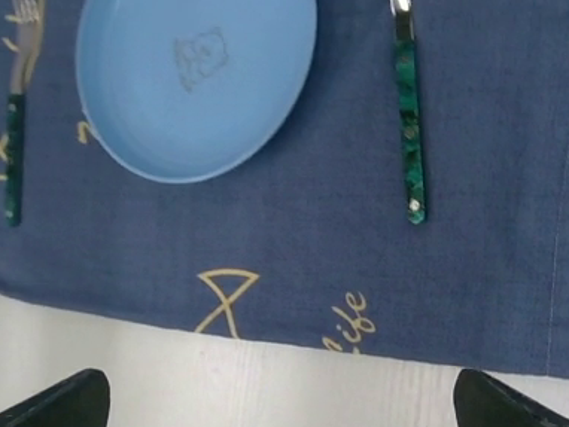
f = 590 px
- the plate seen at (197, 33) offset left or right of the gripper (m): left 0.067
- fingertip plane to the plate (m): 0.345
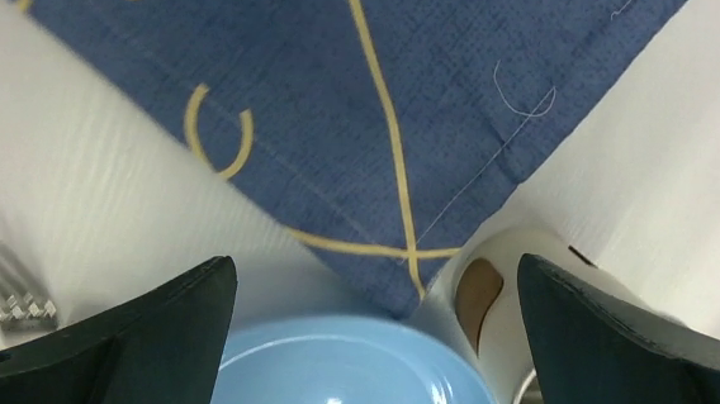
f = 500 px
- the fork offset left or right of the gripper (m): left 0.153
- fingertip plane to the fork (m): 0.021
